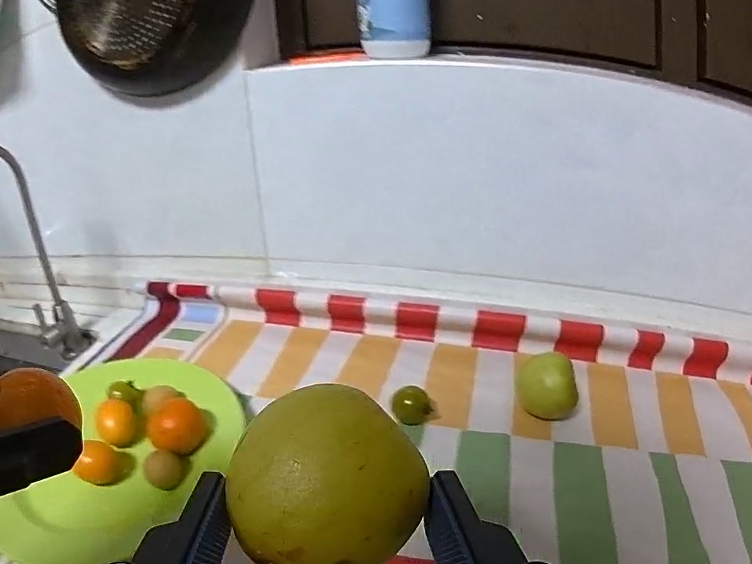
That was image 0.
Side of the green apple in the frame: right.
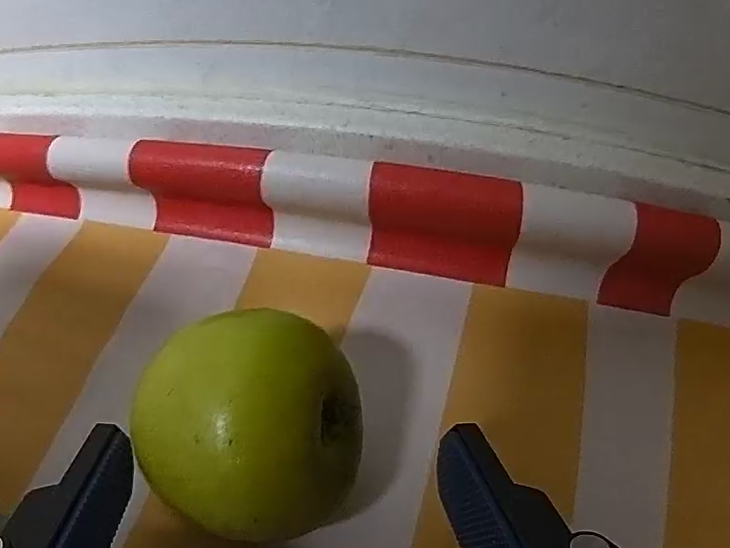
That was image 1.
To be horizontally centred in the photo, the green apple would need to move right.
